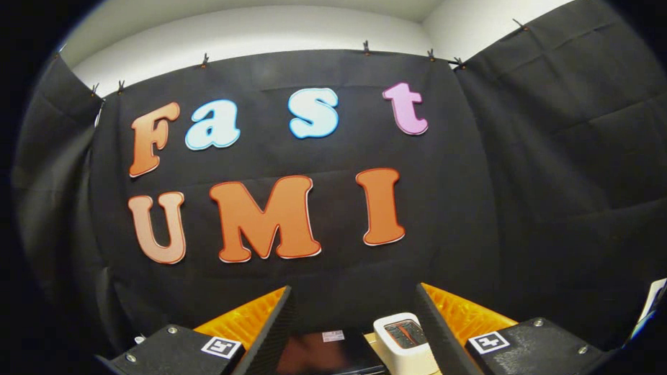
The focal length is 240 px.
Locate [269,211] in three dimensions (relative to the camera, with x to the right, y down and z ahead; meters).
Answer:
(-0.203, 0.084, 0.719)

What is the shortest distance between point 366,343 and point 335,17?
249.3cm

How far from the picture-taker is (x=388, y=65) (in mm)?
950

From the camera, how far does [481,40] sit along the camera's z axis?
118.5 centimetres

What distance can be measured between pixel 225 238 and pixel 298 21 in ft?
6.635

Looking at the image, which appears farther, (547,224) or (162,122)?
(162,122)

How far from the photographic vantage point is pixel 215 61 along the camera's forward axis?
816mm

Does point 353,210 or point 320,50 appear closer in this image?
point 353,210

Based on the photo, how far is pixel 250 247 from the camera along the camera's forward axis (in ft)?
2.272

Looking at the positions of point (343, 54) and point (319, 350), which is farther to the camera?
point (343, 54)

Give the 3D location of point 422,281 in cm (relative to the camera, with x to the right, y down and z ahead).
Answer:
(31.4, 38.9, 74.1)

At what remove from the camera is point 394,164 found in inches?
32.39

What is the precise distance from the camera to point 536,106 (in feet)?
2.097

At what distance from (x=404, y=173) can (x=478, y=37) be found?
161.2 cm

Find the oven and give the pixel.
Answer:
(326, 374)

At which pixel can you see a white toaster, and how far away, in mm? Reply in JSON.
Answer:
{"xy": [403, 346], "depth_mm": 378}

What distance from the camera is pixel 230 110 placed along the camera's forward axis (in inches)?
30.91

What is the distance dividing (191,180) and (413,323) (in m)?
0.833

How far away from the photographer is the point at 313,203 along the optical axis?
74.6 centimetres
